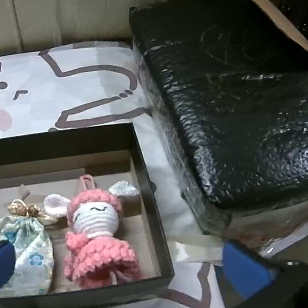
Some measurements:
> I want to know how far the blue floral drawstring pouch at (24, 244) is from the black wrapped block at (241, 105). [inches]
As the crow flies, the blue floral drawstring pouch at (24, 244) to the black wrapped block at (241, 105) is 11.0 inches.
> Work out whether the pink crochet bunny doll at (100, 235) or the black wrapped block at (241, 105) is the more distant one.
Out of the pink crochet bunny doll at (100, 235) and the black wrapped block at (241, 105), the one further from the camera is the black wrapped block.
> Next: depth of the point at (153, 66) minus depth of the blue floral drawstring pouch at (24, 244). [inches]
How much farther the point at (153, 66) is than the blue floral drawstring pouch at (24, 244) from the camera: 4.4 inches.
> Report the depth value at the point at (67, 54). [inches]
The distance from the camera to the point at (67, 54) comes out to 20.1 inches.
> At what distance from the camera does the point at (90, 121) appear (inches)?
The distance from the camera to the point at (90, 121) comes out to 17.0 inches.
> Quick one: depth of the point at (7, 189) (inches)?
In this image, the depth of the point at (7, 189) is roughly 13.8 inches.
> I need to know if the point at (151, 294) is closer than 6 inches to the camera. (yes/no)
No
